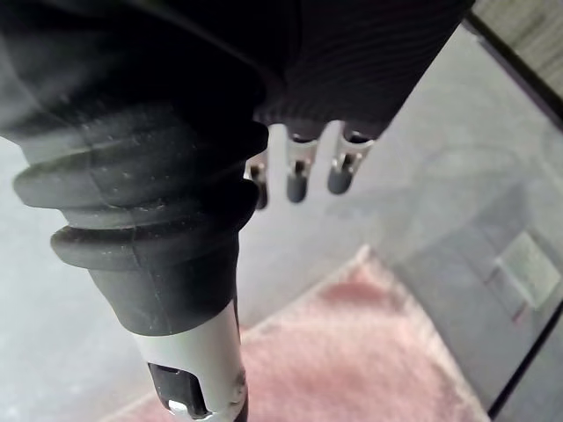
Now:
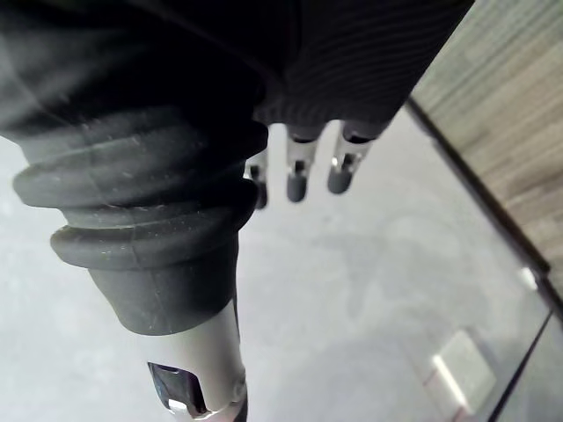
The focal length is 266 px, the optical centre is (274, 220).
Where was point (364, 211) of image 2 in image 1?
[410, 125]
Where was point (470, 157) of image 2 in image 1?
[524, 51]
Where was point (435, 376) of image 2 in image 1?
[497, 275]
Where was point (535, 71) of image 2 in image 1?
out of view
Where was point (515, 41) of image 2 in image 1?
out of view
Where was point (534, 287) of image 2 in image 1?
out of view
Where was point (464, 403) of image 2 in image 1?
[528, 298]
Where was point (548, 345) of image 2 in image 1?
out of view
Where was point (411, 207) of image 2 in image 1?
[461, 114]
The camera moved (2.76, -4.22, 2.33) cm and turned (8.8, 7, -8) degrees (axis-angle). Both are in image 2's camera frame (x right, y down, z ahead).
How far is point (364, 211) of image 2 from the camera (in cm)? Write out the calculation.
Same point in image 1: (410, 125)
Lens distortion: small
Corrected for the turn = (410, 125) rotated by (-8.8, -7, 8) degrees = (375, 188)
Disparity in y = 188 - 211 = -23 px
Pixels from centre = 188 - 220 = -32 px
Depth = (focal length * move down - pixels from centre * move ahead) / disparity = (266 * (-4.22) - (-32) * 2.33) / (-23) = (-1122.52 - (-74.56)) / (-23) = -1047.96 / (-23) = 45.6 cm
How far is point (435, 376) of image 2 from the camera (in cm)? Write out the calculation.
Same point in image 1: (497, 275)
Lens distortion: small
Corrected for the turn = (497, 275) rotated by (-8.8, -7, 8) degrees = (444, 340)
Disparity in y = 340 - 376 = -36 px
Pixels from centre = 340 - 220 = 120 px
Depth = (focal length * move down - pixels from centre * move ahead) / disparity = (266 * (-4.22) - 120 * 2.33) / (-36) = (-1122.52 - 279.6) / (-36) = -1402.12 / (-36) = 38.9 cm
